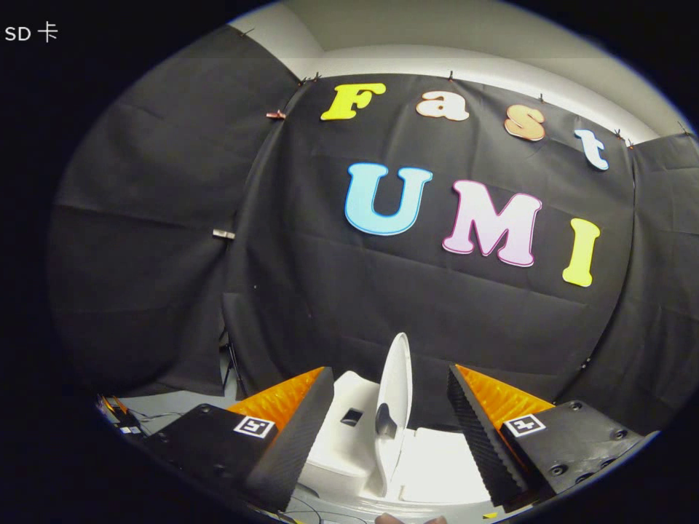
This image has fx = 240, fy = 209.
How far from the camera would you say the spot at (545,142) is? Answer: Maybe 63.7 centimetres.
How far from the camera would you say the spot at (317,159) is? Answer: Maybe 99.5 centimetres.
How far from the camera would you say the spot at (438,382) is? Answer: Maybe 89.3 centimetres.
